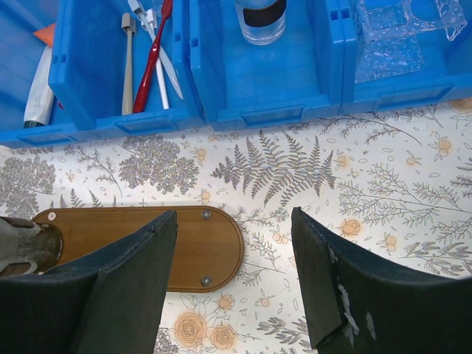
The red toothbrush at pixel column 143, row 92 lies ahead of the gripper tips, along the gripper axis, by 280mm.
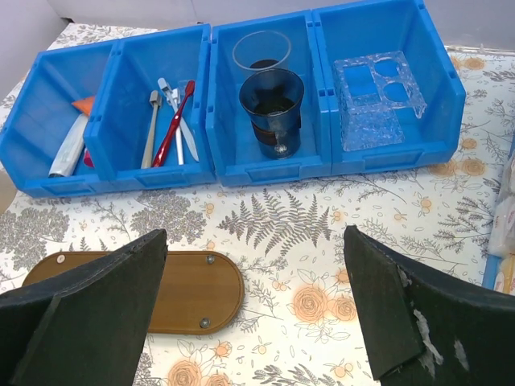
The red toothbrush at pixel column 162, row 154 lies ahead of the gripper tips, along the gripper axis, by 295mm.
